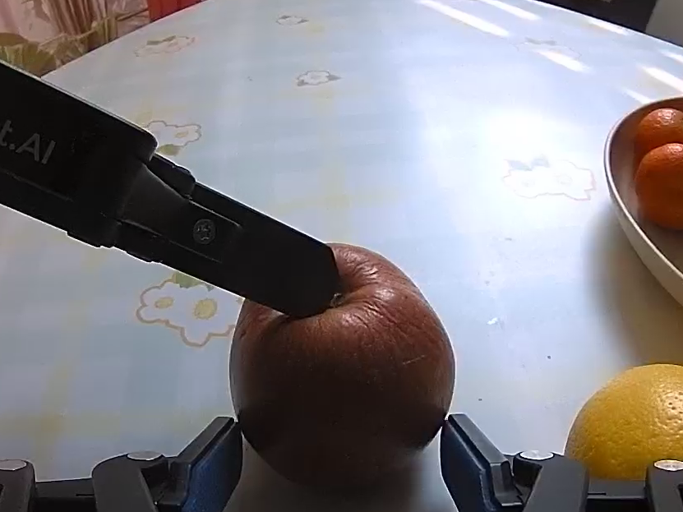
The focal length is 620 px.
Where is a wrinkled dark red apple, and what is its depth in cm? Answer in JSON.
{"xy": [344, 392], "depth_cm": 11.9}
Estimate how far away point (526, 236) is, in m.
0.249
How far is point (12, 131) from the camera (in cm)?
7.9
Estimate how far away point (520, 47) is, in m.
0.395
